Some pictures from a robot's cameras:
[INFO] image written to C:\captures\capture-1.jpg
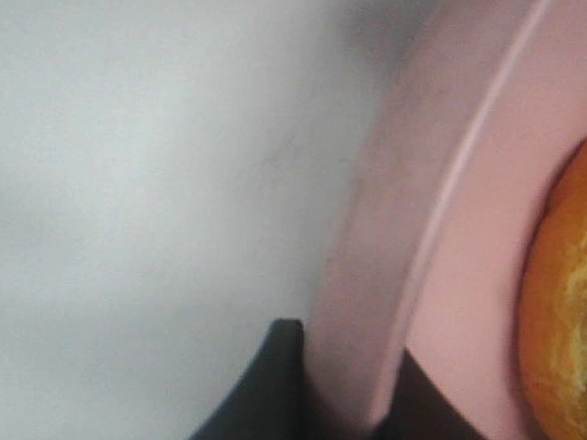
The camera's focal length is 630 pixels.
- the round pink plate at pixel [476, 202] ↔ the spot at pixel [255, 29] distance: 96 millimetres
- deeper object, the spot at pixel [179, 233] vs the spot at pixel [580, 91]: The spot at pixel [179, 233]
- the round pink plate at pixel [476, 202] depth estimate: 130 millimetres
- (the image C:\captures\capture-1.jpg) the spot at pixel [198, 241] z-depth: 200 millimetres
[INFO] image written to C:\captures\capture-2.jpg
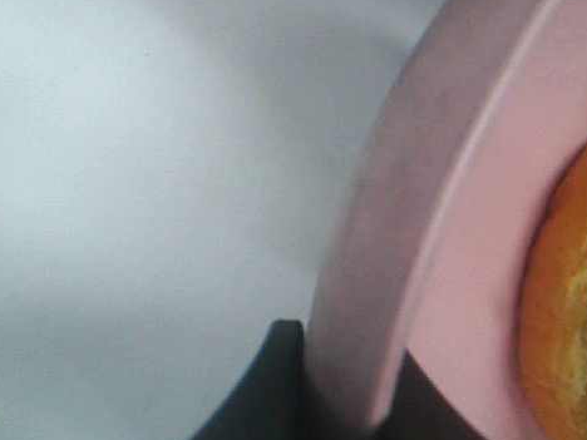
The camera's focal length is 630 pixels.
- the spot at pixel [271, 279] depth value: 279 millimetres
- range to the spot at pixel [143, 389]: 261 millimetres
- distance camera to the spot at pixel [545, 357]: 137 millimetres
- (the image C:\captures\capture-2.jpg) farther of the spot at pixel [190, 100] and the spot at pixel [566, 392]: The spot at pixel [190, 100]
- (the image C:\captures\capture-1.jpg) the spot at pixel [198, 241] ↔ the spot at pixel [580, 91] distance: 119 millimetres
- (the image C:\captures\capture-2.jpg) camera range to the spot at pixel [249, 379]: 94 millimetres
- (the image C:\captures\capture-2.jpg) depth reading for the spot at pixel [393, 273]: 76 millimetres
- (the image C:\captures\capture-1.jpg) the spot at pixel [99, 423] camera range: 200 millimetres
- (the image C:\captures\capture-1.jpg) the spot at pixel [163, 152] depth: 187 millimetres
